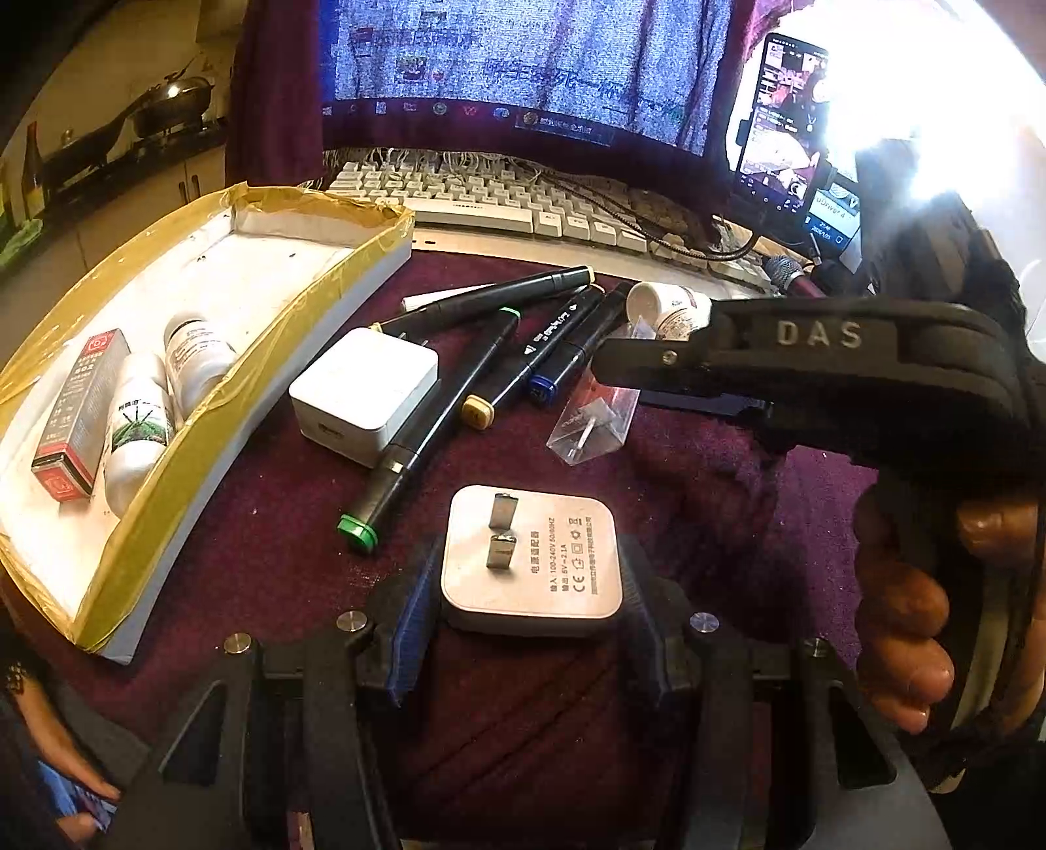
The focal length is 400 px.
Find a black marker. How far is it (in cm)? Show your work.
Pixel: (433, 417)
Opposite edges: (411, 413), (446, 436)
Size in the image = √((446 - 411)² + (436 - 413)²) = 42 px
Physical size ≈ 1.6 cm
Distance = focal length · physical size / size in the image = 400 · 1.6 / 42 = 15.2 cm
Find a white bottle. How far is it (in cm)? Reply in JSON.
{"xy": [201, 358], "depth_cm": 11.4}
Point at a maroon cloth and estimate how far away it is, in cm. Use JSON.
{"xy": [521, 739], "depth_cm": 9.3}
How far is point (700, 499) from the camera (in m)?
0.161
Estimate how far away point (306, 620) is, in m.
0.102
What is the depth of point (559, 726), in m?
0.096
